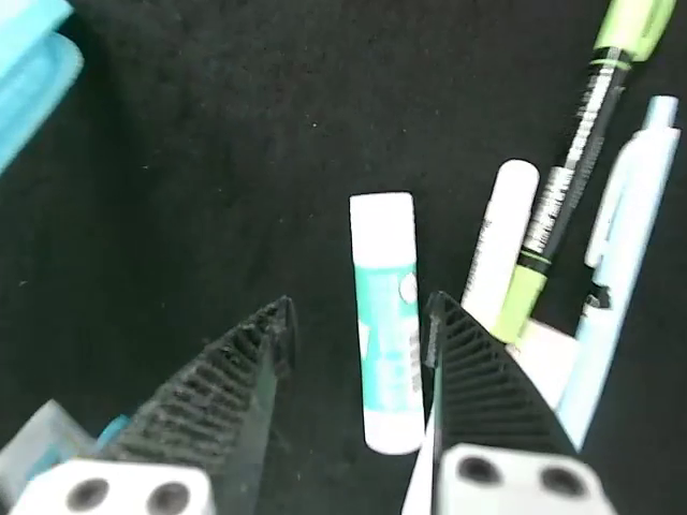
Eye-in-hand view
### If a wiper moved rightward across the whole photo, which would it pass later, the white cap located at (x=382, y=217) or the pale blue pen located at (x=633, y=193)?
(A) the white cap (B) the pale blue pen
B

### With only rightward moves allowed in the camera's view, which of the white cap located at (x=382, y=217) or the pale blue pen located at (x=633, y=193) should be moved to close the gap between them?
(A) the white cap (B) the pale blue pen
A

